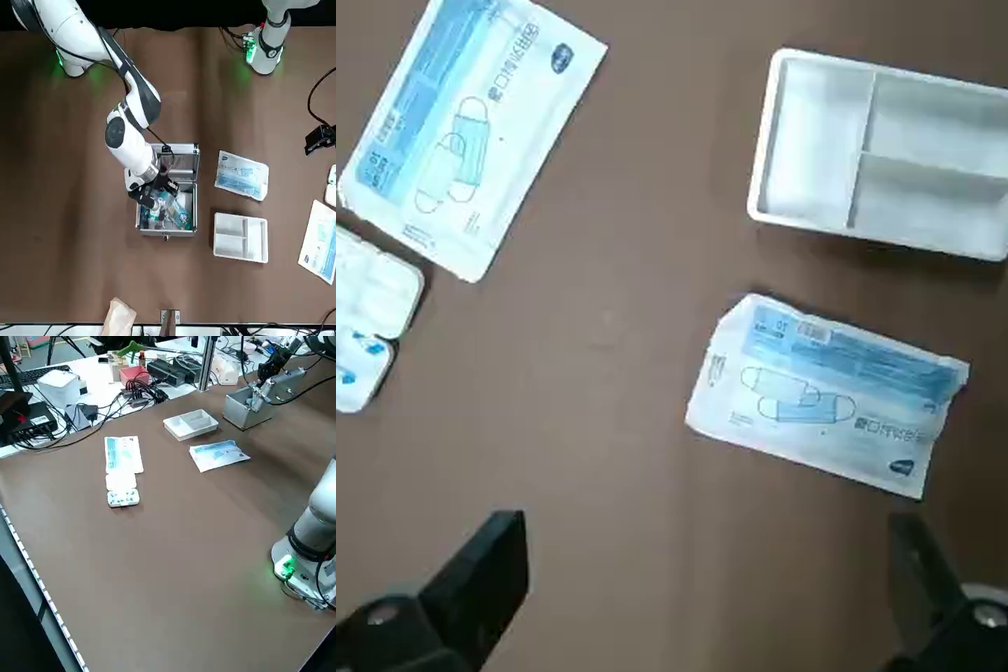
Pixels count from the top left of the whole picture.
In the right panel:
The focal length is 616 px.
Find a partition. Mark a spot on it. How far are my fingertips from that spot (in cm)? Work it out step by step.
Where the fingertips would meet: at (711, 522), depth ~ 15.6 cm
Partition: at (896, 156), depth ~ 54.9 cm
Ahead = object depth - fingertip depth = 54.9 - 15.6 = 39.3 cm
Right of the fingertips ~ 14.5 cm
Down from the fingertips ~ -20.1 cm
Straight-line distance = sqrt(ahead**2 + right**2 + down**2) = sqrt(39.3**2 + 14.5**2 + (-20.1)**2) = 46.5 cm
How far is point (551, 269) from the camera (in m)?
0.570
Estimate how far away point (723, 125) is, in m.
0.551
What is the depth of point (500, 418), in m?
0.594
